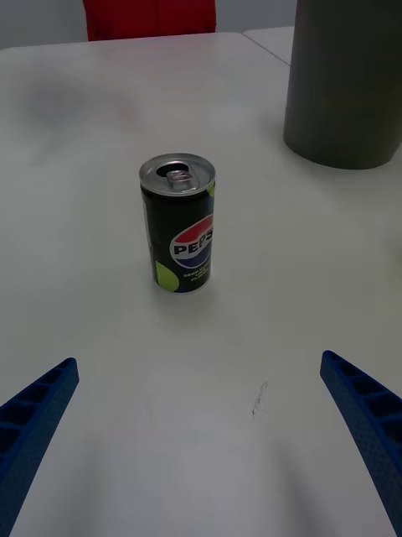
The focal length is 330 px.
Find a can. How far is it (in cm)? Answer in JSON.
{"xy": [177, 198], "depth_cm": 20.8}
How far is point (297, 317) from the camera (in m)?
0.27
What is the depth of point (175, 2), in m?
0.80
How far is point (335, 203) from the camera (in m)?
0.37
